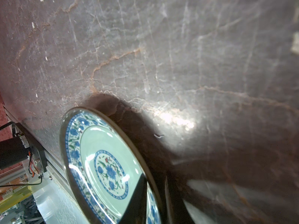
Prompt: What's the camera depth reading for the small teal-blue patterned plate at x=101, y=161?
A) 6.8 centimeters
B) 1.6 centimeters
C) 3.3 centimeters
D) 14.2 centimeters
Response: D

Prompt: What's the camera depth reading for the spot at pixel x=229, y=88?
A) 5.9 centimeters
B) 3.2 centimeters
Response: A

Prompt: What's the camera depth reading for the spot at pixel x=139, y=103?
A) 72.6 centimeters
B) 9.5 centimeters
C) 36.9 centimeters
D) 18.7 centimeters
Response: B

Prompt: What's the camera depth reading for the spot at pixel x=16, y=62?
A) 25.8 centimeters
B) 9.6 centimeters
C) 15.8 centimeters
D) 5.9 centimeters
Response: A

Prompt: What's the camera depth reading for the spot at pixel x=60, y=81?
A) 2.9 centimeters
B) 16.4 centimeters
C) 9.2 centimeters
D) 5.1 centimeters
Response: B

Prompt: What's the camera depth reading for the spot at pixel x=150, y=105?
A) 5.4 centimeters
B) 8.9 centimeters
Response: B

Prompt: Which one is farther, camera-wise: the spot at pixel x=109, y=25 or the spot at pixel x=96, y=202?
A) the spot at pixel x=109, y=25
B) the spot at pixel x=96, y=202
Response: B

